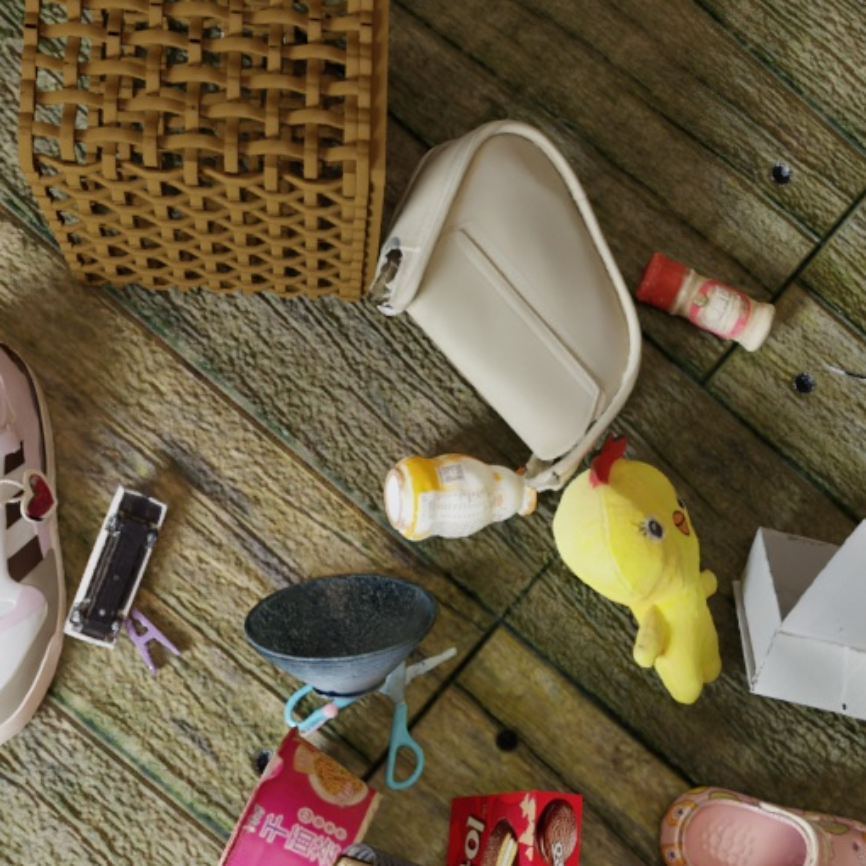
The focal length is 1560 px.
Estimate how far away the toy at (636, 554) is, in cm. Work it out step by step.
Opposite edges: (577, 475), (720, 673)
Actual size parallel to the image plane ≈ 18.3 cm
Size in the image = √((720 - 577)² + (673 - 475)²) = 244 px
Distance from the camera = focal length × actual size / size in the image = 1560 × 18.3 / 244 = 117.0 cm
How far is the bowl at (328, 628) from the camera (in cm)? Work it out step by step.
Opposite edges: (243, 621), (434, 621)
Actual size parallel to the image plane ≈ 13.7 cm
Size in the image = 434 - 243 = 191 px
Distance from the camera = focal length × actual size / size in the image = 1560 × 13.7 / 191 = 111.9 cm
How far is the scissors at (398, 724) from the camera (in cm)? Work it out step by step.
Opposite edges: (283, 718), (456, 649)
Actual size parallel to the image plane ≈ 13.8 cm
Size in the image = √((456 - 283)² + (718 - 649)²) = 186 px
Distance from the camera = focal length × actual size / size in the image = 1560 × 13.8 / 186 = 115.7 cm
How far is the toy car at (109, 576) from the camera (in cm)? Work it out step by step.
Opposite edges: (142, 494), (89, 643)
Actual size parallel to the image plane ≈ 11.4 cm
Size in the image = √((142 - 89)² + (643 - 494)²) = 158 px
Distance from the camera = focal length × actual size / size in the image = 1560 × 11.4 / 158 = 112.6 cm
